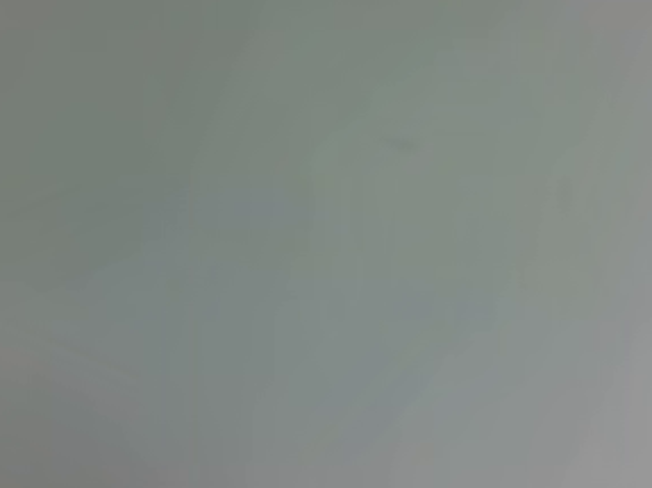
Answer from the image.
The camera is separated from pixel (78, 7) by 48.7cm.
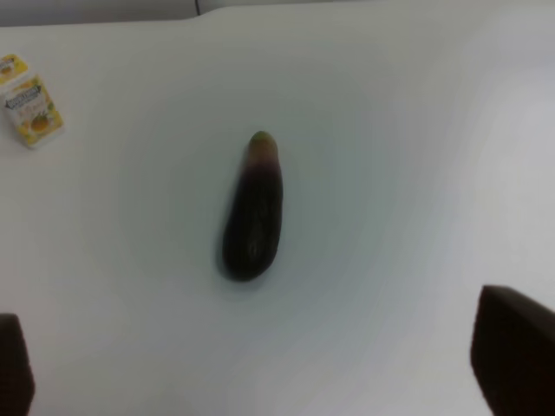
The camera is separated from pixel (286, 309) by 40.2cm.
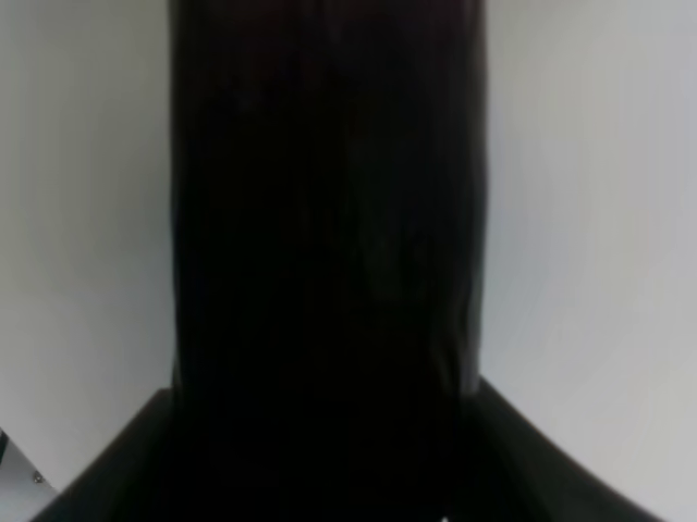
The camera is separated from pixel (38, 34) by 20.6cm.
